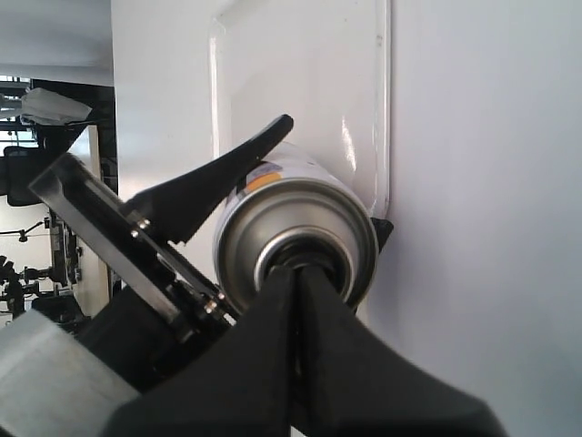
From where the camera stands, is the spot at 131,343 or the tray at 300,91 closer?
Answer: The spot at 131,343 is closer.
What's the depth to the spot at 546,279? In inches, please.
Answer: Estimated at 6.8 in.
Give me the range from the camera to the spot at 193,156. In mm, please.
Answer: I'd estimate 473 mm.
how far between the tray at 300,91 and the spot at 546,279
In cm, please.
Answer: 18.6 cm or so.
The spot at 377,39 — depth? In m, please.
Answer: 0.235 m from the camera.
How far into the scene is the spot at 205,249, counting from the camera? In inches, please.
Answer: Estimated at 18.1 in.
